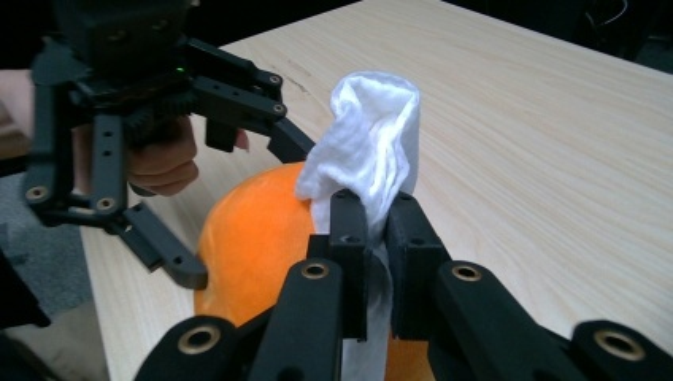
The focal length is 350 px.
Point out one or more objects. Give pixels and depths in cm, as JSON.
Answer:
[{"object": "plush", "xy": [254, 230], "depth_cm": 11.1}, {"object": "white wipe", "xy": [369, 150], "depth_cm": 10.0}]

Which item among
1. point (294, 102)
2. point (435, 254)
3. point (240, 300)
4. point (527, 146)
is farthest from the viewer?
point (294, 102)

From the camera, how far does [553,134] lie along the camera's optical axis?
0.332 meters

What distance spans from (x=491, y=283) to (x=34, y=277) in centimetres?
138.8

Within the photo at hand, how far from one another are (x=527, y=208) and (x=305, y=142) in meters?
0.193

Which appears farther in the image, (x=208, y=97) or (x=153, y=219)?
(x=208, y=97)

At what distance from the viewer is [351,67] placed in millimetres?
450

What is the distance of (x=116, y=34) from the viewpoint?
0.490 ft

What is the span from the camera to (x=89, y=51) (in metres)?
0.148

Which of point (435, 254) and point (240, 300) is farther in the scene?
point (240, 300)

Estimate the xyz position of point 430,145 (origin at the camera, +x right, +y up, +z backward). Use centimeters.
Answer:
(9.2, 4.4, -33.4)

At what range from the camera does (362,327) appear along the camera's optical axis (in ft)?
0.246

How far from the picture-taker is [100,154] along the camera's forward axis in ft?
0.474

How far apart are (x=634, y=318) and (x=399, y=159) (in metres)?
0.213

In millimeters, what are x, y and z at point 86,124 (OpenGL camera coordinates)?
(-122, 32, -167)

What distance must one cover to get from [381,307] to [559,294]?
192 millimetres

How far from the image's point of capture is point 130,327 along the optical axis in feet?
0.744

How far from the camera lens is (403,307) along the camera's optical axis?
0.076 m
